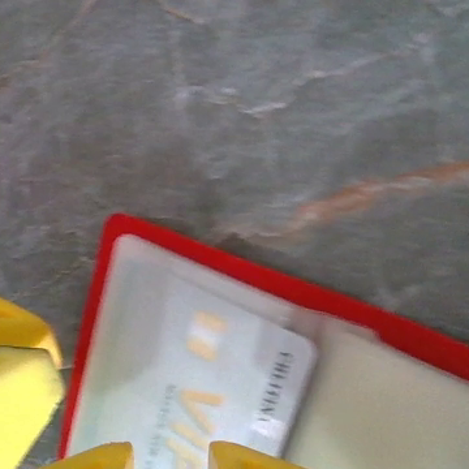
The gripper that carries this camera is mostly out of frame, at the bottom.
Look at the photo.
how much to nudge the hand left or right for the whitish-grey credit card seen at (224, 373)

For the fingers to line up with the whitish-grey credit card seen at (224, 373), the hand should shift 0.013 metres to the right.

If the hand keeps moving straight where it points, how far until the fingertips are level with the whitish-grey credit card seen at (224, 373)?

Ignoring sideways offset, the whitish-grey credit card seen at (224, 373) is ahead of the fingertips along the gripper's axis by 0.034 metres.

